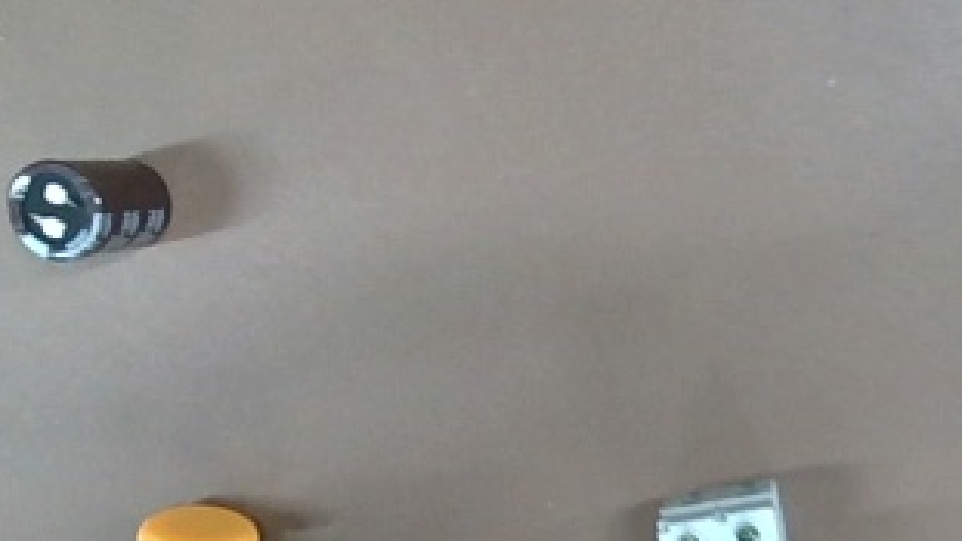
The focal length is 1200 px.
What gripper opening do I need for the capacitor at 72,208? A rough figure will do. 3 centimeters
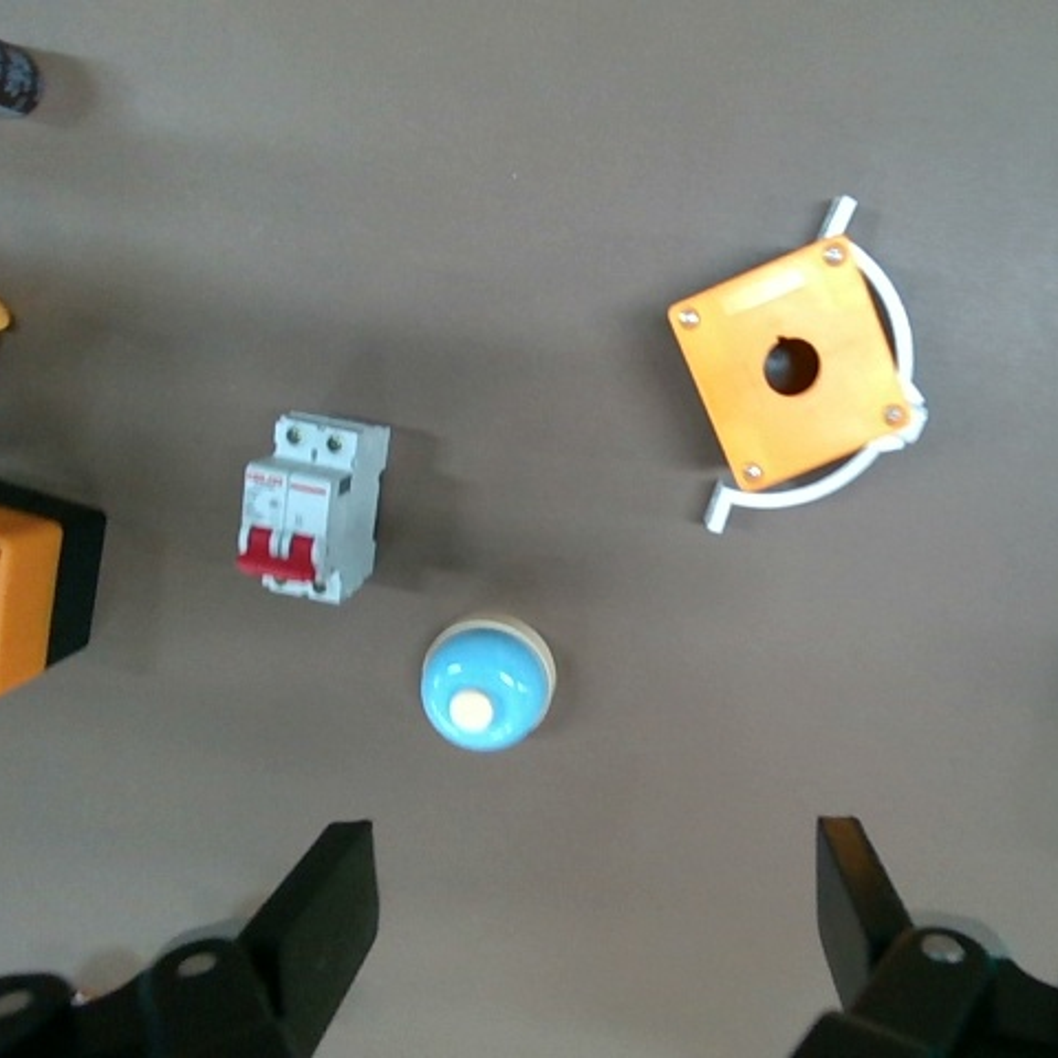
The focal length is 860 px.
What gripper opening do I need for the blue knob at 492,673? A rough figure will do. 6 centimeters
